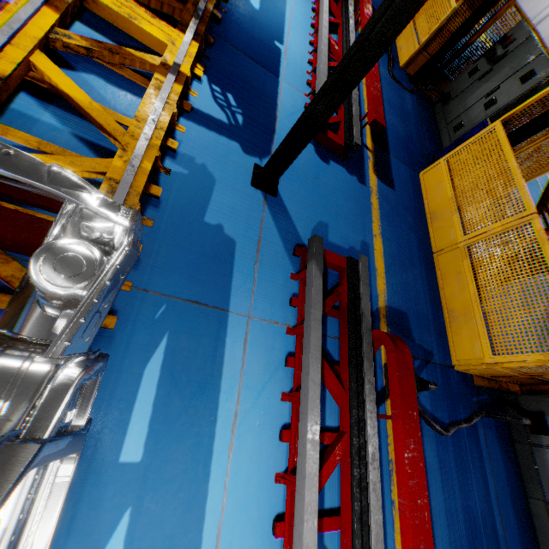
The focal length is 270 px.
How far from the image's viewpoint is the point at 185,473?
2.08 meters

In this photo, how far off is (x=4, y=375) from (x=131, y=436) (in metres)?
1.42

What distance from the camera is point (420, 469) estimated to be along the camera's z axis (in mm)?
2449

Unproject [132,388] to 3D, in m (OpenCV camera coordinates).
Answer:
(-1.08, 0.87, 2.09)

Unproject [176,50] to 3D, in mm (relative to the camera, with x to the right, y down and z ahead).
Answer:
(-1146, -2618, 3203)

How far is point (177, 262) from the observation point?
8.52 ft

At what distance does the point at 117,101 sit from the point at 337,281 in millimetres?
3181

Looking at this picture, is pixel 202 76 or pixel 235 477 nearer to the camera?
pixel 235 477

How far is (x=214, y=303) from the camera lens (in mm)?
2643

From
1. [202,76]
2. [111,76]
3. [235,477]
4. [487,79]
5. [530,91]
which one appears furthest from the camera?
[487,79]

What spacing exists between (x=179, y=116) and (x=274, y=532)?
4181mm

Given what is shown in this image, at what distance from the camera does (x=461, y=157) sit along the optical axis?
5.20 meters

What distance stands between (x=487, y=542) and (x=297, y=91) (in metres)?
6.88

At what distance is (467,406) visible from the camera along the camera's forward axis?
13.4 feet

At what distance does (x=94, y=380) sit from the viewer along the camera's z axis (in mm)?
1260

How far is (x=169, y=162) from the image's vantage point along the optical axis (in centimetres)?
291

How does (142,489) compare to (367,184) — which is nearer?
(142,489)

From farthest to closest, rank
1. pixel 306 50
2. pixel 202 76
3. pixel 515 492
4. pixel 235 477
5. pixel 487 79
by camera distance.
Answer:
pixel 487 79 → pixel 306 50 → pixel 515 492 → pixel 202 76 → pixel 235 477

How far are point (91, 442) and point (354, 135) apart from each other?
15.8ft

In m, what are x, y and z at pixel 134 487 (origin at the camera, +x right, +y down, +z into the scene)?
(-0.97, 1.48, 1.91)

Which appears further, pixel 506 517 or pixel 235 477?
pixel 506 517

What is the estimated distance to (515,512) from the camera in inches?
151

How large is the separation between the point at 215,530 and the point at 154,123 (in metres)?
3.51
